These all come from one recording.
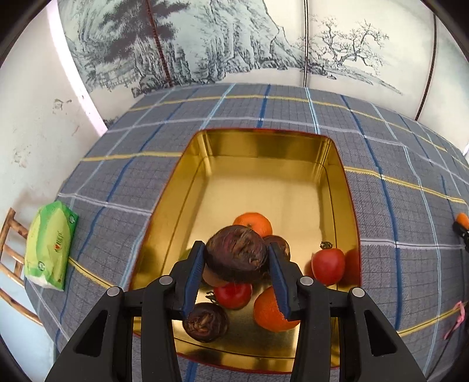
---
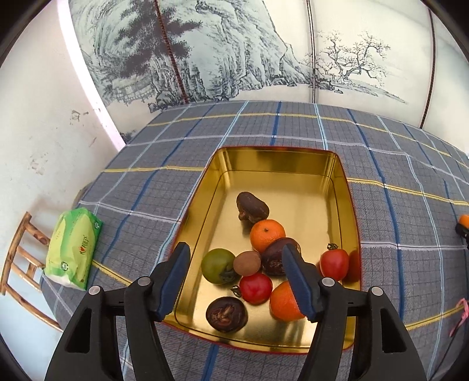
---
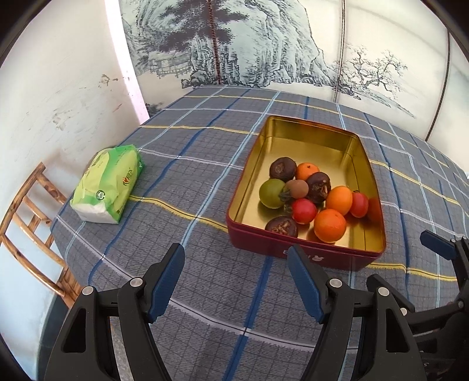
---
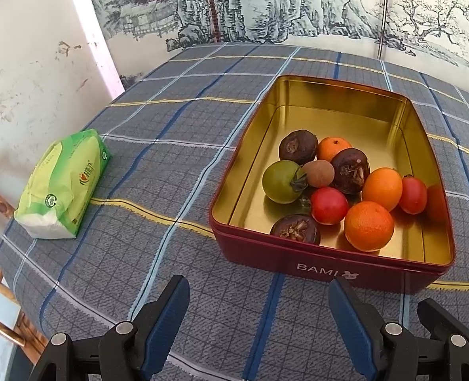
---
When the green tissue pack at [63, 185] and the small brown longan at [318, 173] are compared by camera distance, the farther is the green tissue pack.
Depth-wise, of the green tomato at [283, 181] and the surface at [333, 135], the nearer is the green tomato at [283, 181].
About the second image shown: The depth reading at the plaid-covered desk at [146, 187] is 30.4 cm.
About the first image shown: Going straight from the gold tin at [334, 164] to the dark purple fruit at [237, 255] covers 15.7 cm.
